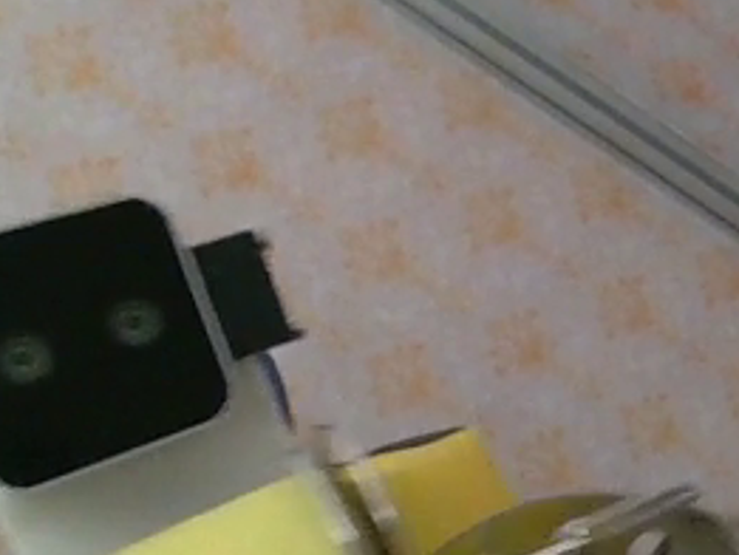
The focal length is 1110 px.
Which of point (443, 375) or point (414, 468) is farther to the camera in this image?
point (443, 375)

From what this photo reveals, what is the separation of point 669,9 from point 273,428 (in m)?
0.608

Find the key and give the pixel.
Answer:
(635, 519)

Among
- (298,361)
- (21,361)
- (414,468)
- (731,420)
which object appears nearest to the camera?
(414,468)

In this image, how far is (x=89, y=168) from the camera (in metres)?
0.796

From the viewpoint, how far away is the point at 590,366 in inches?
32.77

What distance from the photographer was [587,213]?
85.8 cm

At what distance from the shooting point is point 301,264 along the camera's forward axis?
0.808 metres

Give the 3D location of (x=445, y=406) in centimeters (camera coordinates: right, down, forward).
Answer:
(5.7, 9.4, 80.6)

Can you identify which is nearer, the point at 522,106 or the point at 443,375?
the point at 443,375

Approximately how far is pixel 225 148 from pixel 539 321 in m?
0.258

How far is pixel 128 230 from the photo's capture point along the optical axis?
0.648 ft

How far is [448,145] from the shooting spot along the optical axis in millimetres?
847

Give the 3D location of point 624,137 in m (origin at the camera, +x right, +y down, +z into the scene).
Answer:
(0.198, -0.110, 0.851)

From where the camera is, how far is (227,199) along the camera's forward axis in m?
0.809

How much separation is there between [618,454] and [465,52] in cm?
32.8

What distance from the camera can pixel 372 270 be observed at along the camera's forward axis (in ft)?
2.682

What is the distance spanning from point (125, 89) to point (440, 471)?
720 mm
